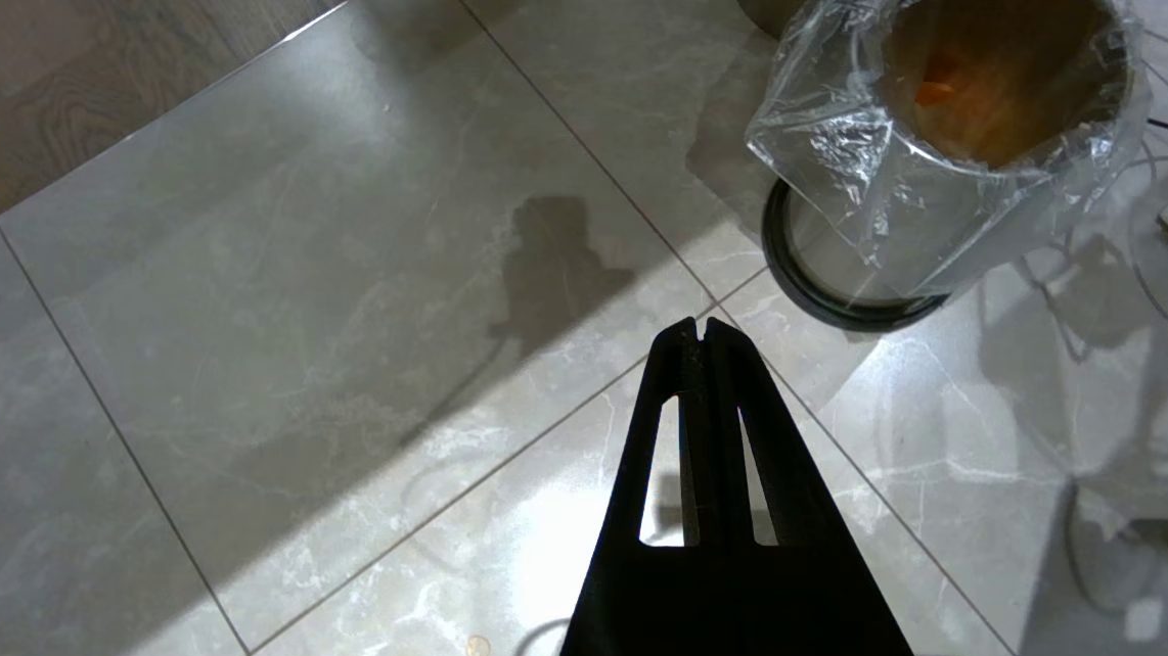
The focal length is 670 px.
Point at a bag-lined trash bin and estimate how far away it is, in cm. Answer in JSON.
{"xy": [950, 119], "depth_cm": 66.5}
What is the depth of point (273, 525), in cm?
72.3
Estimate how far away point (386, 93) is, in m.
0.863
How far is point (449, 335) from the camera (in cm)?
77.5
